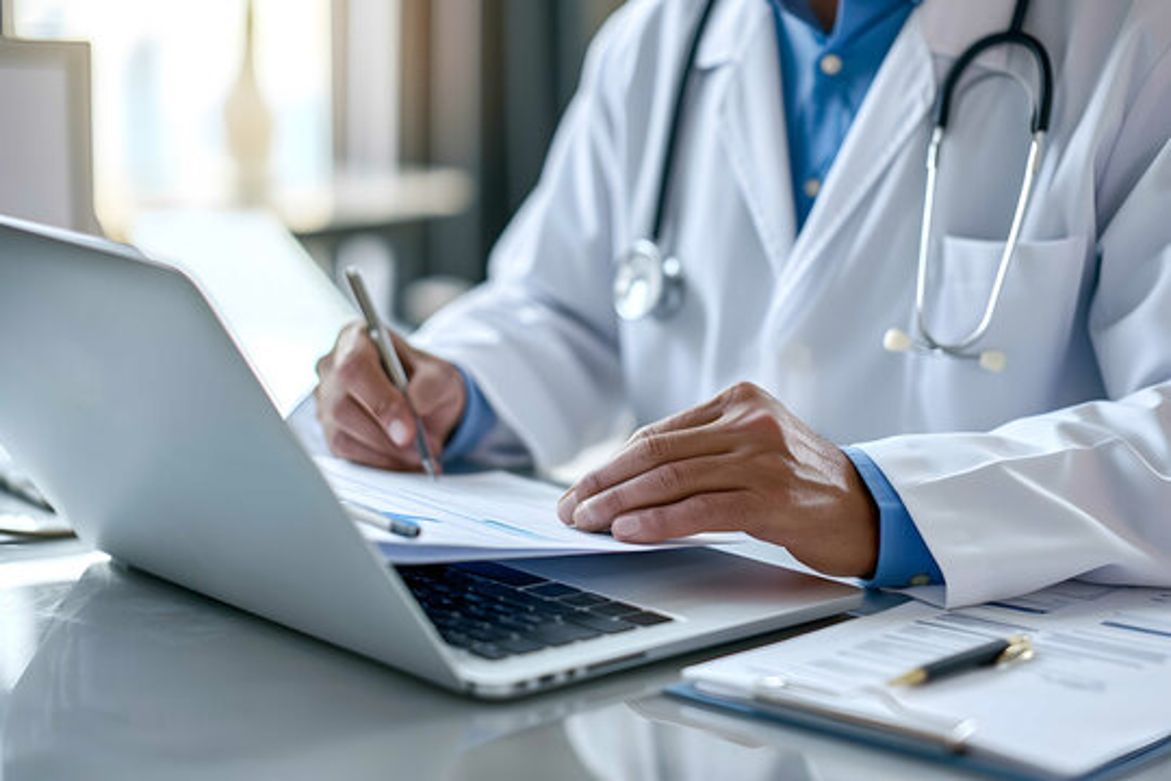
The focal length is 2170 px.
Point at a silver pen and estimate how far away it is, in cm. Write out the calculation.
Location: (391, 363)
Edges: (350, 267), (434, 478)
Span in pixels = sqrt((434 - 350)^2 + (478 - 267)^2) = 227 px
Real span ≈ 13.9 cm
Depth = focal length * real span / span in pixels = 2170 * 13.9 / 227 = 132.9 cm
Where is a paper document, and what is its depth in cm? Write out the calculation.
Location: (473, 517)
Edges: (335, 491), (738, 539)
Span in pixels = sqrt((738 - 335)^2 + (539 - 491)^2) = 406 px
Real span ≈ 21.0 cm
Depth = focal length * real span / span in pixels = 2170 * 21.0 / 406 = 112.2 cm
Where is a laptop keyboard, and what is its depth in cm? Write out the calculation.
Location: (515, 608)
Edges: (413, 593), (671, 619)
Span in pixels = sqrt((671 - 413)^2 + (619 - 593)^2) = 259 px
Real span ≈ 12.1 cm
Depth = focal length * real span / span in pixels = 2170 * 12.1 / 259 = 101.4 cm
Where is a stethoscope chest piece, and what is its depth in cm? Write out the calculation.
Location: (647, 283)
Edges: (642, 317), (651, 241)
Span in pixels = sqrt((651 - 642)^2 + (317 - 241)^2) = 77 px
Real span ≈ 5.2 cm
Depth = focal length * real span / span in pixels = 2170 * 5.2 / 77 = 146.5 cm
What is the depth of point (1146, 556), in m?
1.092
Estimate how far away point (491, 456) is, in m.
1.456
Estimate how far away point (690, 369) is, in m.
1.483
